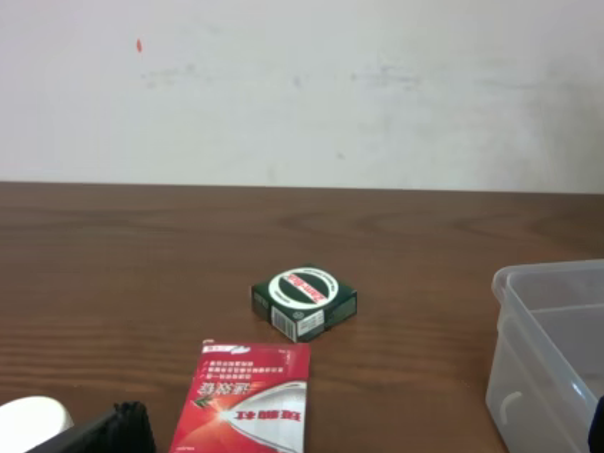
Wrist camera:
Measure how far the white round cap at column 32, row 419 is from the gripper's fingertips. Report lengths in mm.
I estimate 138 mm.

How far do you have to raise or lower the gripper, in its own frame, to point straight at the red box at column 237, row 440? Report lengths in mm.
It's 125 mm down.

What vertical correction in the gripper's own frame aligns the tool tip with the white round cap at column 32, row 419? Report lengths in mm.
The gripper should go 52 mm down.

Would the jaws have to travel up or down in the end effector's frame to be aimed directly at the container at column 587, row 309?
You'd move down.

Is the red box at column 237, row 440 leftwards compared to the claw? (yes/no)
yes

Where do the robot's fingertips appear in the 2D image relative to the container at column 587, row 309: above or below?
In the 2D image, the robot's fingertips are below the container at column 587, row 309.

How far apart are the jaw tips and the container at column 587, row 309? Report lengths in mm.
The container at column 587, row 309 is 263 mm away.

